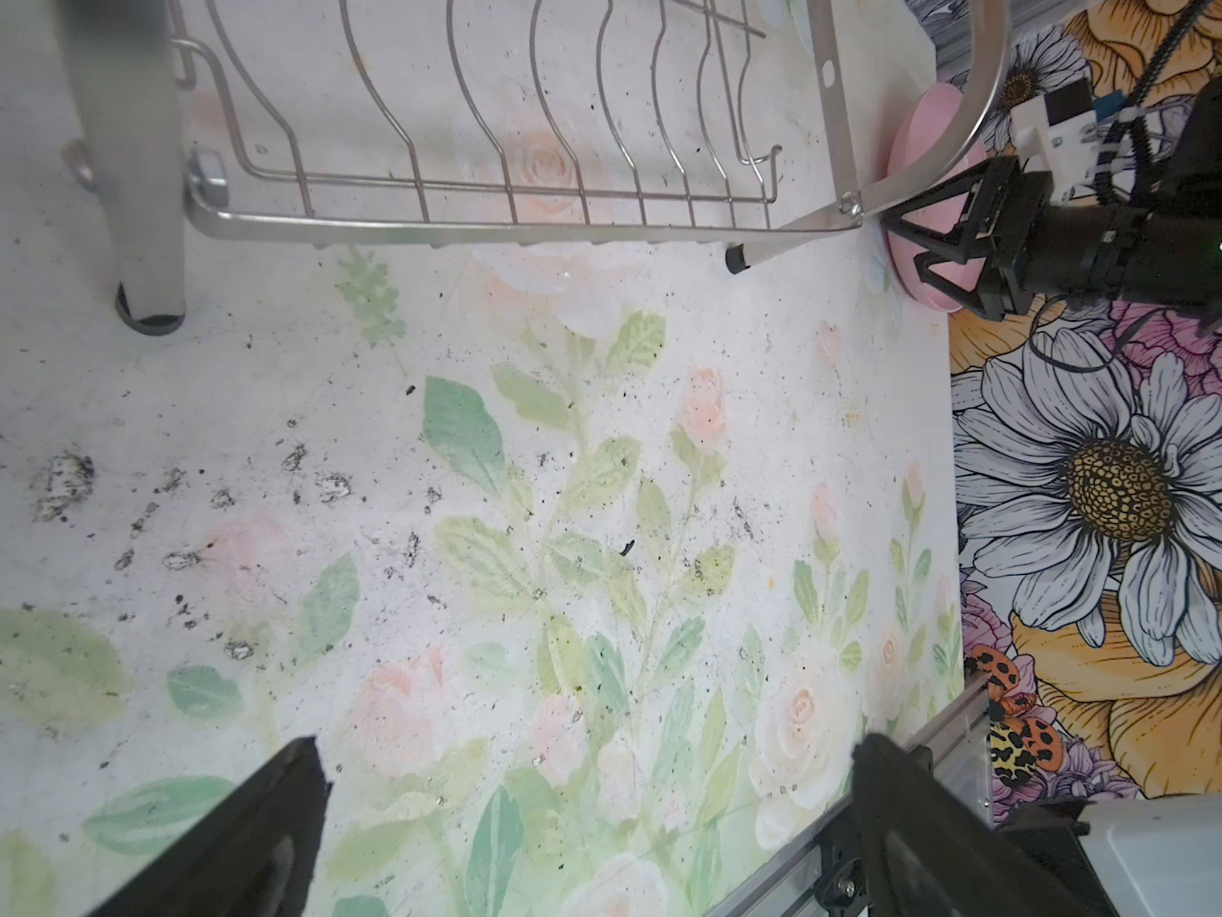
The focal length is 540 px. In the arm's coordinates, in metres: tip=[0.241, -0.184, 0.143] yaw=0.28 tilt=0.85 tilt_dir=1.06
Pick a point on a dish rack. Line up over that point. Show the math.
Dish rack: at (624, 178)
Where the gripper would land: (355, 641)
Gap right in the picture ≈ 0.128 m
Gap up in the picture ≈ 0.213 m
Picture right, in the arm's axes = (cos(yaw), sin(yaw)) = (cos(0.28), sin(0.28)) = (0.961, 0.276)
Picture up, in the arm's axes = (-sin(yaw), cos(yaw)) = (-0.276, 0.961)
Move = gap right * picture right + gap up * picture up = 0.128 * (0.961, 0.276) + 0.213 * (-0.276, 0.961) = (0.064, 0.240) m
New position = tip + move = (0.241, -0.184) + (0.064, 0.240) = (0.305, 0.056) m
Distance to move = sqrt(0.064^2 + 0.240^2) = 0.248 m
Lined up already (within 0.02 m)? 0.248 >= 0.02, so no
